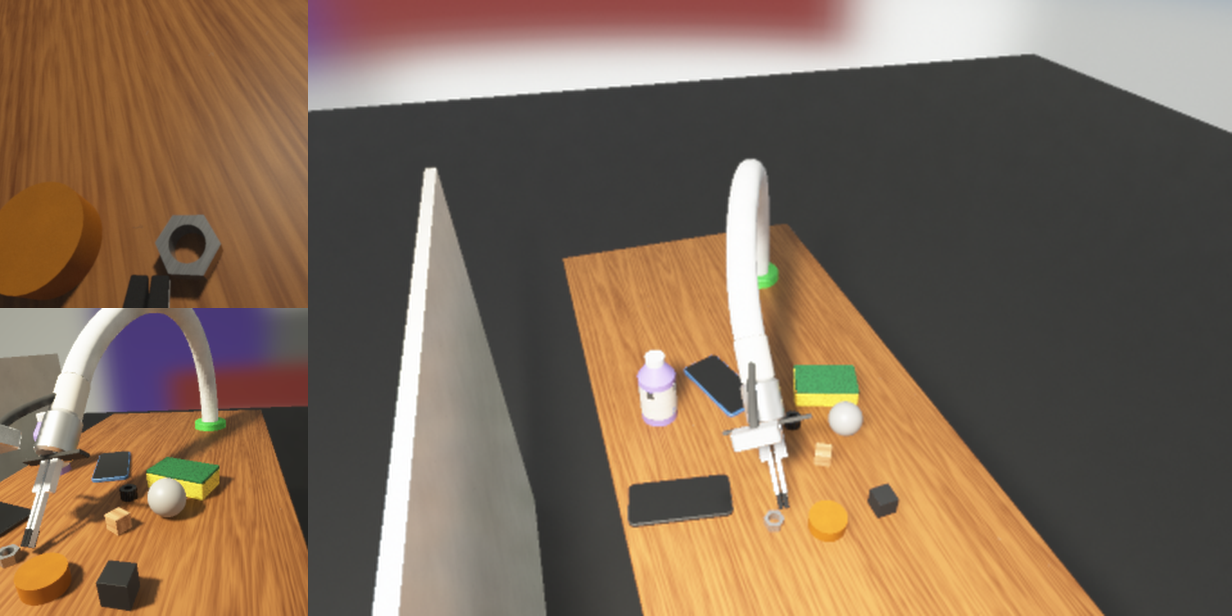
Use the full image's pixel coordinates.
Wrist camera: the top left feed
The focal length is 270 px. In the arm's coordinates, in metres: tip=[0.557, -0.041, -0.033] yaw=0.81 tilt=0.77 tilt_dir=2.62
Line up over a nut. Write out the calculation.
Nut: pixel (172, 239)
Going straight down, the gripper lands at: (158, 290)
Offset right in the image ≈ 0.008 m
Offset up in the image ≈ 0.020 m
Image right, in the arm's axes = (cos(yaw), sin(yaw)) = (cos(0.81), sin(0.81)) = (0.689, 0.724)
Image up, in the arm's axes = (-sin(yaw), cos(yaw)) = (-0.724, 0.689)
Move = offset right * image right + offset up * image up = 0.008 * (0.689, 0.724) + 0.020 * (-0.724, 0.689) = (-0.009, 0.020) m
Goal = tip + move = (0.557, -0.041) + (-0.009, 0.020) = (0.548, -0.021) m
Distance to move = sqrt((-0.009)^2 + 0.020^2) = 0.022 m
Already lined up (within 0.02 m)? 0.022 >= 0.02, so no
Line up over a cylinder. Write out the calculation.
Cylinder: pixel (41, 243)
Going straight down, the gripper lands at: (158, 290)
Offset right in the image ≈ -0.053 m
Offset up in the image ≈ 0.018 m
Image right, in the arm's axes = (cos(yaw), sin(yaw)) = (cos(0.81), sin(0.81)) = (0.689, 0.724)
Image up, in the arm's axes = (-sin(yaw), cos(yaw)) = (-0.724, 0.689)
Move = offset right * image right + offset up * image up = -0.053 * (0.689, 0.724) + 0.018 * (-0.724, 0.689) = (-0.050, -0.026) m
Goal = tip + move = (0.557, -0.041) + (-0.050, -0.026) = (0.507, -0.067) m
Distance to move = sqrt((-0.050)^2 + (-0.026)^2) = 0.056 m
Already lined up (within 0.02 m)? 0.056 >= 0.02, so no
